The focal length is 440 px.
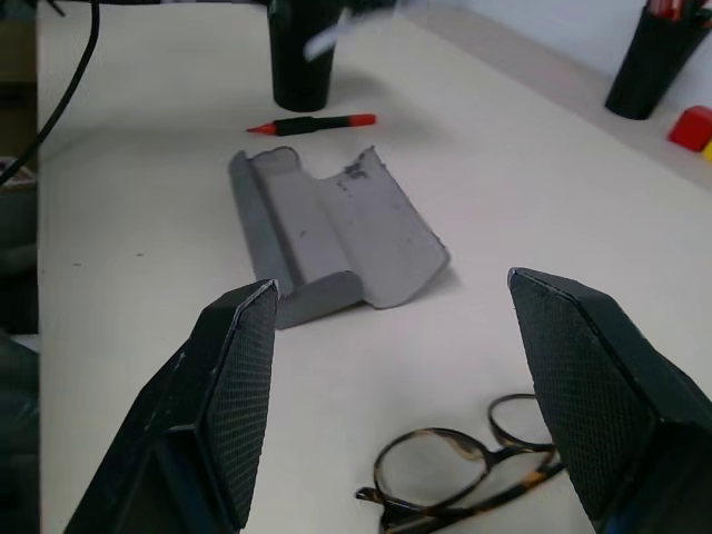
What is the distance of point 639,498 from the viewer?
61 mm

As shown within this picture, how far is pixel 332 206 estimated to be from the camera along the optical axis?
35.2 centimetres

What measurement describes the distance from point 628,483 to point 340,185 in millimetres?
328

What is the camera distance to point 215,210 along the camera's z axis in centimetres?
33.7

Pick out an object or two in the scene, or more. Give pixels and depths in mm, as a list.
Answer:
- red-orange marker (310, 124): 439 mm

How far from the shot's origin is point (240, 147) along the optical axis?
40.6 cm

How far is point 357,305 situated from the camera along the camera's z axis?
11.14 inches

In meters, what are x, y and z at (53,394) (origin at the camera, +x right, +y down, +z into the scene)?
(-0.150, 0.067, 0.219)

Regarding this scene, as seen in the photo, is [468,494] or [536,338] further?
[468,494]

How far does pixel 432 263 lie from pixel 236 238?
0.457 feet

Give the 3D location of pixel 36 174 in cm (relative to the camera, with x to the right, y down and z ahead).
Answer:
(-25.2, -7.0, 34.9)

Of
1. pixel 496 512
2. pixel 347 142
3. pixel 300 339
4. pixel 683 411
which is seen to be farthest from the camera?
pixel 347 142

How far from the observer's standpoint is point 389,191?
33.6 cm

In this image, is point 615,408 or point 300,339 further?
point 300,339

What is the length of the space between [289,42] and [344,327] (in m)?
0.30

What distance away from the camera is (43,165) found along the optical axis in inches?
13.87

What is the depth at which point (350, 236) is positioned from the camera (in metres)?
0.33

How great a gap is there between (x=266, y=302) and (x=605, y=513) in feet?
0.23
